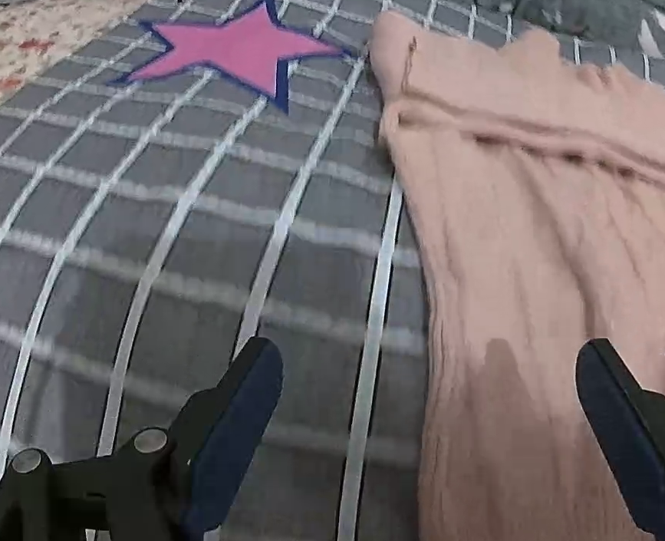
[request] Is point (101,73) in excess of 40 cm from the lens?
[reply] no
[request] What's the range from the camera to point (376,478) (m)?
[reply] 0.138 m
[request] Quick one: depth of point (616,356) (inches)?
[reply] 3.6 in
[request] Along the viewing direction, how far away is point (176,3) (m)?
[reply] 0.359 m
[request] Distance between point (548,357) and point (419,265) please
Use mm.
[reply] 61 mm
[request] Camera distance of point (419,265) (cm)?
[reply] 18.1 cm
